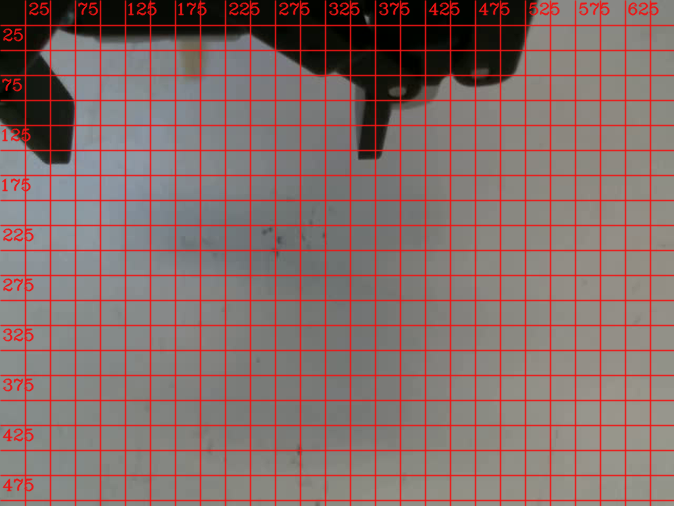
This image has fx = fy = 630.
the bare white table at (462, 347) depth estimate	14in
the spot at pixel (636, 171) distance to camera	14in
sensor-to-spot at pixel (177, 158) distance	12in
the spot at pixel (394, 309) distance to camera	14in
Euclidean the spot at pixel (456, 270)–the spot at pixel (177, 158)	6in
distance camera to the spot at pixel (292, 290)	13in
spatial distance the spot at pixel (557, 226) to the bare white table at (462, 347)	3in
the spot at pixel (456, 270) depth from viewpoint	14in
